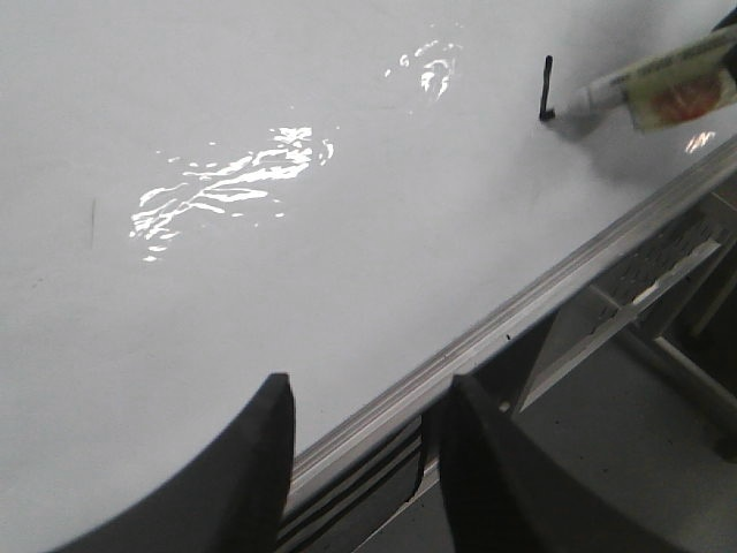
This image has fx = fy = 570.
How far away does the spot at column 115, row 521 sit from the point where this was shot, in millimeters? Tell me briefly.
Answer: 65 millimetres, roughly.
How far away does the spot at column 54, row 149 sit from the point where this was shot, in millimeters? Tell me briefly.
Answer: 189 millimetres, roughly.
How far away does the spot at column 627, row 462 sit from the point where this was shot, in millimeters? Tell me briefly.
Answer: 1060 millimetres, roughly.
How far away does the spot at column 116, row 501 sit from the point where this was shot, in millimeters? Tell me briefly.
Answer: 215 millimetres, roughly.
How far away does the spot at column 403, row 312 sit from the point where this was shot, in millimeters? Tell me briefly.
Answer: 262 millimetres, roughly.
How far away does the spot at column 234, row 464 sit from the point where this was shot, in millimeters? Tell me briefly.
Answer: 78 millimetres, roughly.
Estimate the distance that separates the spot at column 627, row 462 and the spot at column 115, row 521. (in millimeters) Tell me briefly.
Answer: Approximately 1172 millimetres.
